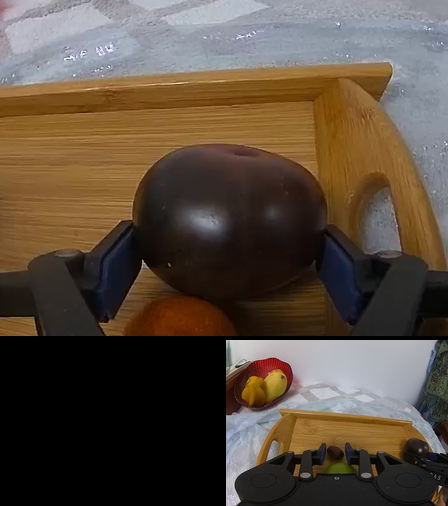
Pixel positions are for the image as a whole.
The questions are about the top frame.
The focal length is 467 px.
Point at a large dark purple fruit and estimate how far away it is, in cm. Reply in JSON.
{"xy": [229, 220], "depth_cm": 11.5}
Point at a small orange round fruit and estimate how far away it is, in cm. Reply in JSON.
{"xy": [180, 326], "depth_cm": 12.6}
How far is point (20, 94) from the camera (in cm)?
27.0
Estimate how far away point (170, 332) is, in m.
0.126
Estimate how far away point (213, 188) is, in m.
0.120
